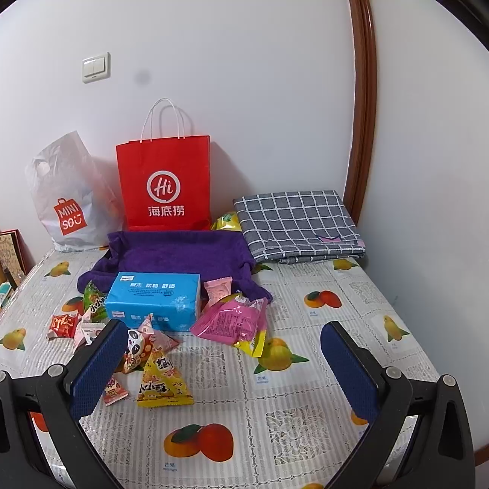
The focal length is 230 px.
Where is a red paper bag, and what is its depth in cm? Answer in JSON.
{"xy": [164, 175], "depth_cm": 52.3}
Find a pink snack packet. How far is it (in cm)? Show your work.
Position in the image: (233, 321)
Endpoints: (199, 318), (264, 322)
Size in pixels = sqrt((264 - 199)**2 + (322 - 318)**2) = 65 px
Physical size ~ 10.0 cm
Depth = focal length * physical size / size in pixels = 230 * 10.0 / 65 = 35.4 cm
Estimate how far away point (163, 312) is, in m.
0.346
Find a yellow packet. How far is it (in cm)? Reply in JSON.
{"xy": [162, 384], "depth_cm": 25.1}
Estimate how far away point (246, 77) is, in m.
0.498
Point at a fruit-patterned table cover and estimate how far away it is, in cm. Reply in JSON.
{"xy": [286, 416], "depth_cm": 24.0}
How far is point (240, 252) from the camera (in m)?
0.527
